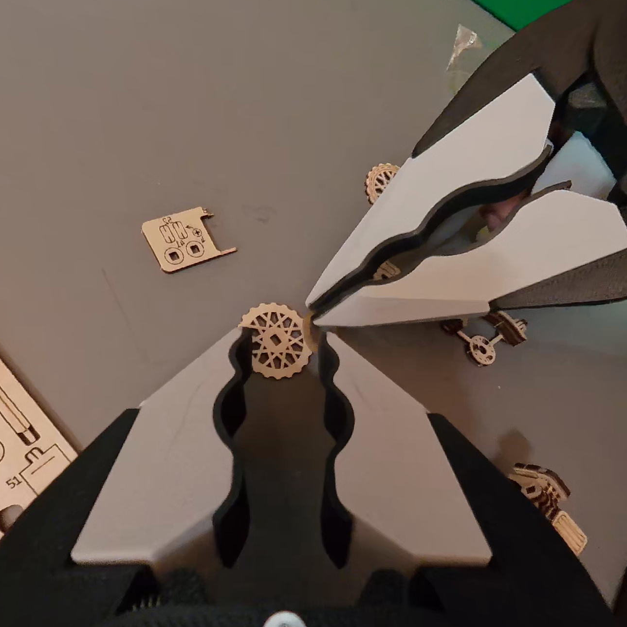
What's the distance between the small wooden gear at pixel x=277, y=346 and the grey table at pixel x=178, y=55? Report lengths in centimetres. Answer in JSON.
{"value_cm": 14}
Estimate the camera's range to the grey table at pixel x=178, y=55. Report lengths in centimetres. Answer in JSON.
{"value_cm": 19}
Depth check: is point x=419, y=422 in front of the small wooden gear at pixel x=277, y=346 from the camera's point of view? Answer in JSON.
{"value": true}
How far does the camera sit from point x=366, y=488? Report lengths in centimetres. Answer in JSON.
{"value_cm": 7}
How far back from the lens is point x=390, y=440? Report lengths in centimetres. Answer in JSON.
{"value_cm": 8}
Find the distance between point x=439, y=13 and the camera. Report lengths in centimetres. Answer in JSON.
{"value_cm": 29}
